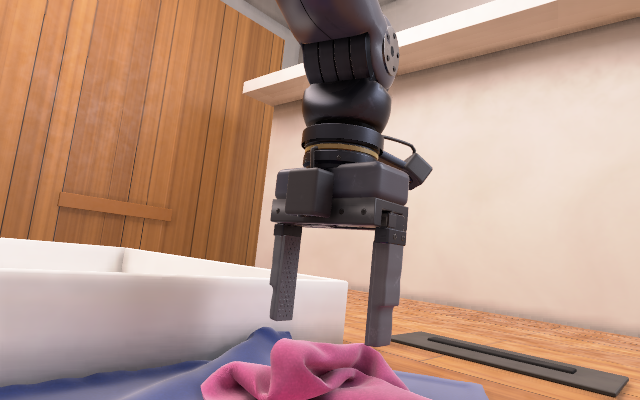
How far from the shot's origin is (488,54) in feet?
4.672

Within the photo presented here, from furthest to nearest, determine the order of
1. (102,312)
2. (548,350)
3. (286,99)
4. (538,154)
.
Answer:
(286,99)
(538,154)
(548,350)
(102,312)

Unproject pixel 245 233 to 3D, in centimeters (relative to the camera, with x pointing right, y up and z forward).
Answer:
(-43.3, -19.5, 242.3)

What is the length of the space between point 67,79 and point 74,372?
5.855 ft

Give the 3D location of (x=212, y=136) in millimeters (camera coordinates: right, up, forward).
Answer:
(-584, 345, 2265)

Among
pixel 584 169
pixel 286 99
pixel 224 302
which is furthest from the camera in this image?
pixel 286 99

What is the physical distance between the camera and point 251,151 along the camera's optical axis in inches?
96.98

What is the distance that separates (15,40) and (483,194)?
6.003 ft

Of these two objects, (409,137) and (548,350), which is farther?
(409,137)

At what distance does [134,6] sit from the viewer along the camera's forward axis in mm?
1957

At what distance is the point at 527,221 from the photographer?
125.3 centimetres

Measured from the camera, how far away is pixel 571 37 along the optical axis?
4.123ft

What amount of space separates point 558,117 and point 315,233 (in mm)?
1009

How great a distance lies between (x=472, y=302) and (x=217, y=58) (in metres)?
1.807

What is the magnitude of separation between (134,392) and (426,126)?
139.8 cm

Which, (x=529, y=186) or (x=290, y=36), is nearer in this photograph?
(x=529, y=186)

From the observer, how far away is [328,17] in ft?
0.984

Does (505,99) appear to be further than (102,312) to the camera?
Yes

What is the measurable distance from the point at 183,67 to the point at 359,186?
6.844 feet

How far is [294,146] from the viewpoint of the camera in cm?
200.2

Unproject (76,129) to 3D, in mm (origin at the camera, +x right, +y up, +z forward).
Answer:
(-1033, 299, 1768)

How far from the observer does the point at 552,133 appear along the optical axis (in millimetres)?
1248

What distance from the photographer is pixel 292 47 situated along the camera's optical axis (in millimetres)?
3523
